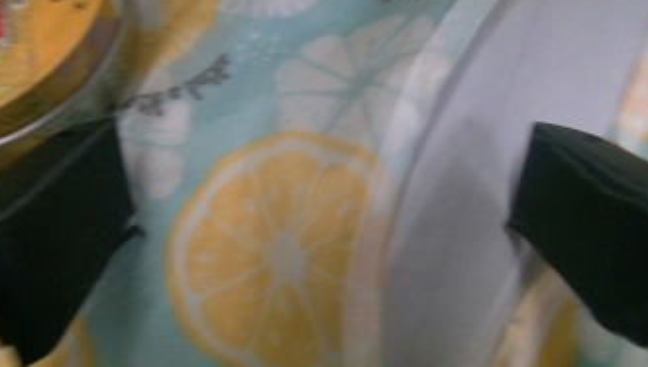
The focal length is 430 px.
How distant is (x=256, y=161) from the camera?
0.095 m

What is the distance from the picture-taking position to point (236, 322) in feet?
0.285

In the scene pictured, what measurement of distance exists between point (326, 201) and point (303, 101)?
0.082 ft

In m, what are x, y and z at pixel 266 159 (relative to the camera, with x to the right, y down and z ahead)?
(-0.013, -0.005, 0.095)

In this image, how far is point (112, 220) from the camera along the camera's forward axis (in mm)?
77

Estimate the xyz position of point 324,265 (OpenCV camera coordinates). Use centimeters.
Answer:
(0.0, 1.7, 8.9)

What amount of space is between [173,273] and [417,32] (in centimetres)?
7.7

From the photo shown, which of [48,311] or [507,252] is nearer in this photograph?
[48,311]

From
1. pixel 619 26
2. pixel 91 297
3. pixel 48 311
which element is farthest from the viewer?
pixel 619 26

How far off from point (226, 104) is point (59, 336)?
5.9cm

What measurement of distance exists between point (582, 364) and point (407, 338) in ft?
0.122

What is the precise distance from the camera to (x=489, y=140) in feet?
0.351

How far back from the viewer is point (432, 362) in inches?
3.58

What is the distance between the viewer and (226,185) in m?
0.094

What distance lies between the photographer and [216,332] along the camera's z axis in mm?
86

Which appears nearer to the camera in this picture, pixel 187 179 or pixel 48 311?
pixel 48 311

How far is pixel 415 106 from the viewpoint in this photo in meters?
0.092
